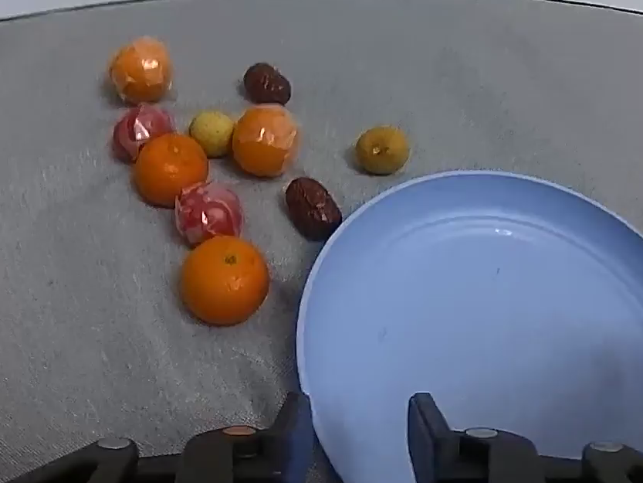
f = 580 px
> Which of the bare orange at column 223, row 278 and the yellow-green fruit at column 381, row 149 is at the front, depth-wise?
The bare orange
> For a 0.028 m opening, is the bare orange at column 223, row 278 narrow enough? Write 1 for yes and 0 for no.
0
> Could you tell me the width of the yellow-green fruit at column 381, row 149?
Approximately 0.029 m
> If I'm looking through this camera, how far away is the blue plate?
Approximately 0.262 m
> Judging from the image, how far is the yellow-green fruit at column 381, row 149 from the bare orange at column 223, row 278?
Approximately 0.118 m
